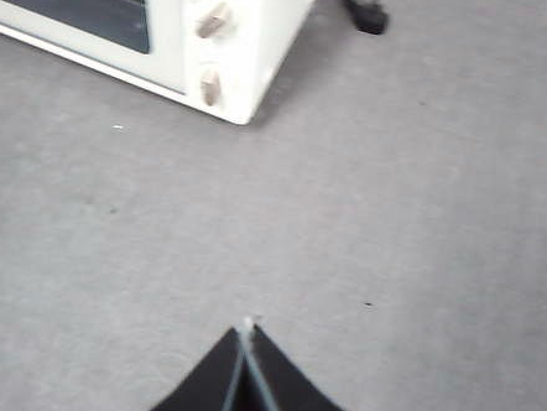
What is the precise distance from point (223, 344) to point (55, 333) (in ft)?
1.27

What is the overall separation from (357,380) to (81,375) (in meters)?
0.23

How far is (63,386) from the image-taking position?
0.43 metres

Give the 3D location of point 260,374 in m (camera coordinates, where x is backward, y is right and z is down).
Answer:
(-0.103, -0.002, 0.032)

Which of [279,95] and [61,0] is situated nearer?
[61,0]

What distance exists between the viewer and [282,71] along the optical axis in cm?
62.3

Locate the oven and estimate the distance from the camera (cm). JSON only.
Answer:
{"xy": [129, 5], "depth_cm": 47.1}

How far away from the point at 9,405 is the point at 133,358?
99mm

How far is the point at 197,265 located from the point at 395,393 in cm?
20.1

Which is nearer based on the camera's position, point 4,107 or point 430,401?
point 430,401

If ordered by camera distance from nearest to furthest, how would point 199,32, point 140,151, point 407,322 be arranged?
point 199,32 < point 407,322 < point 140,151

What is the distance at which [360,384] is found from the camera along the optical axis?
1.523 feet

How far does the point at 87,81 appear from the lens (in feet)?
1.91

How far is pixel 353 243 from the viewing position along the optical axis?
529 millimetres

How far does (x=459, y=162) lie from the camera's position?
59.1 centimetres

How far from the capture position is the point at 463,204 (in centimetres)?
56.5

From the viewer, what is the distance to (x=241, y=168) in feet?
1.81

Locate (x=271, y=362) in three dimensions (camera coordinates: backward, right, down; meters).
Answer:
(-0.107, 0.000, 0.030)
